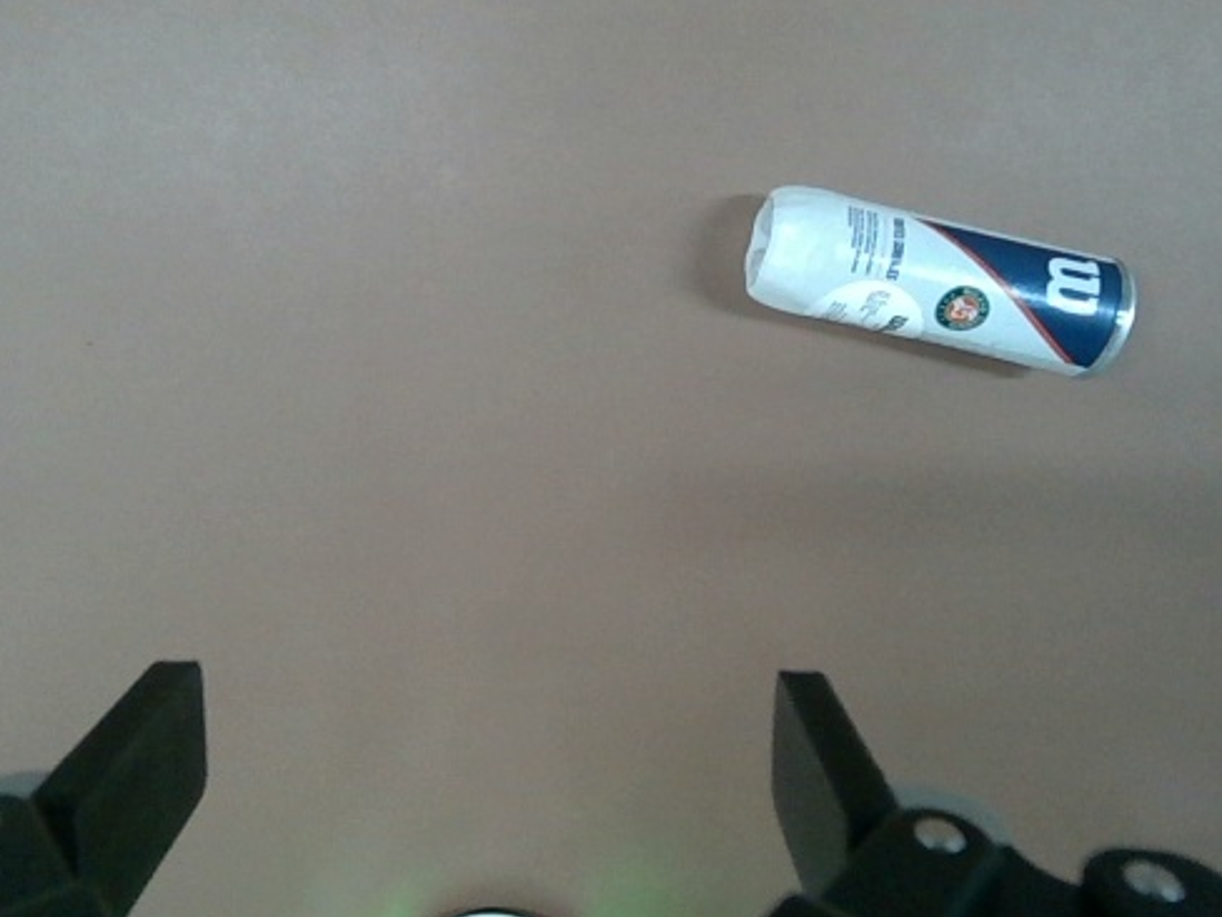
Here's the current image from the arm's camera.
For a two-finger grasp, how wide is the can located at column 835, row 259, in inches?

Side to side, the width of the can located at column 835, row 259 is about 2.8 inches.

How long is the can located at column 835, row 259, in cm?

The length of the can located at column 835, row 259 is about 22.3 centimeters.

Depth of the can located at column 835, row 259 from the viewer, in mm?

The camera is separated from the can located at column 835, row 259 by 554 millimeters.

